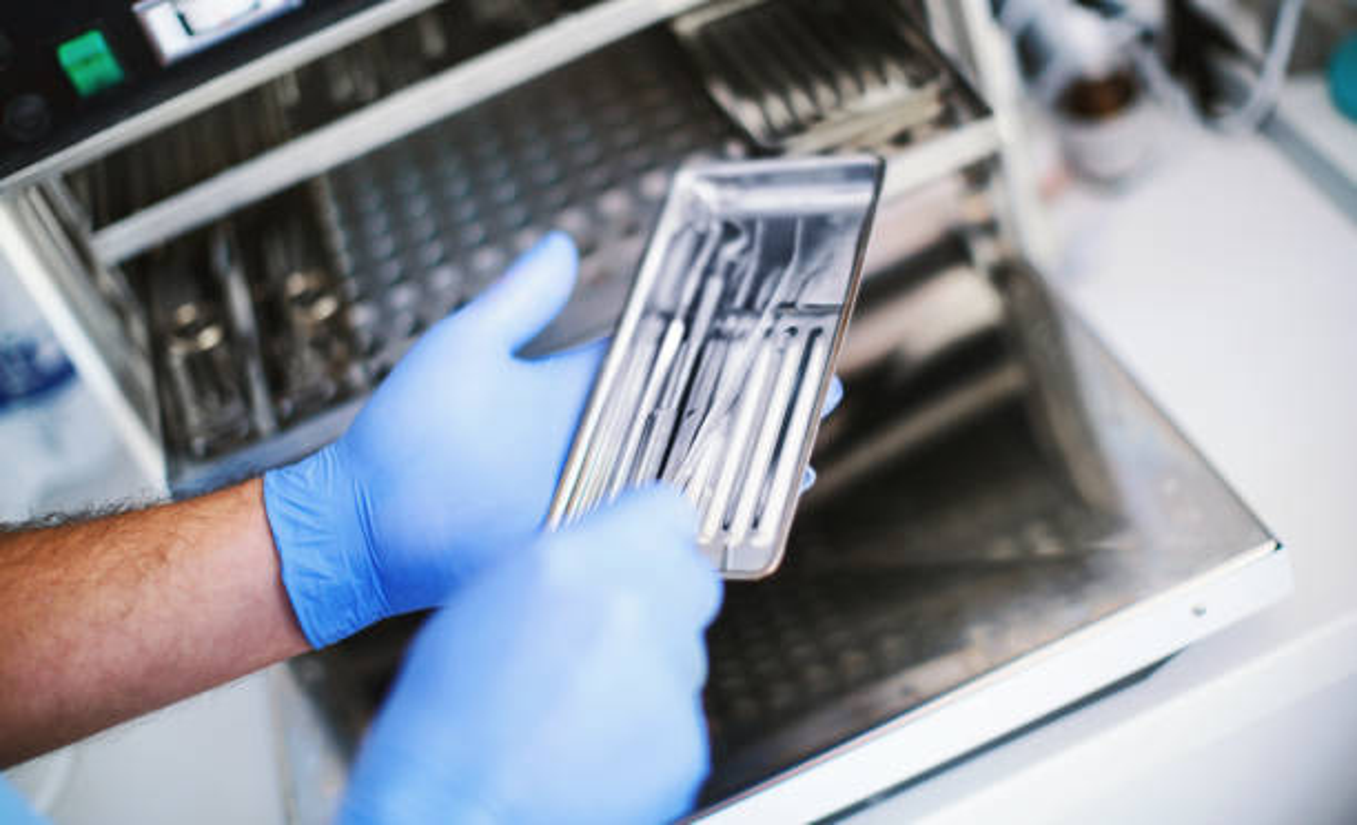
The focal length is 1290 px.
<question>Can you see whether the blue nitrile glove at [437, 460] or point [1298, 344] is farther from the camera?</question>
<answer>point [1298, 344]</answer>
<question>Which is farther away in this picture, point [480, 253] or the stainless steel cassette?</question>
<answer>point [480, 253]</answer>
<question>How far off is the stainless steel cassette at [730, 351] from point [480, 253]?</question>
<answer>17.0 centimetres</answer>
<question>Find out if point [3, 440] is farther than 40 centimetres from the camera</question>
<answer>yes</answer>
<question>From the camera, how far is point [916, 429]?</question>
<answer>61.6 centimetres</answer>
